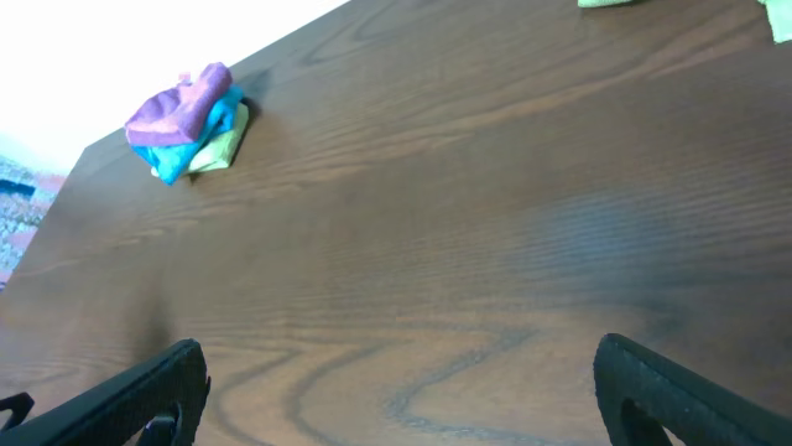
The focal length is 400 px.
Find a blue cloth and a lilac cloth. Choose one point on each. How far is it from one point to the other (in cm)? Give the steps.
Blue cloth: pixel (168, 159), depth ≈ 54.3 cm
Lilac cloth: pixel (166, 124), depth ≈ 52.3 cm
Difference across the image ≈ 4.3 cm
Depth difference = 54.3 - 52.3 = 2.0 cm
Distance = sqrt(difference across the image^2 + depth difference^2) = sqrt(4.3^2 + 2.0^2) = 4.7 cm
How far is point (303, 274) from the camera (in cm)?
38.4
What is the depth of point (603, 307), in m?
0.242
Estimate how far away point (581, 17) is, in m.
0.358
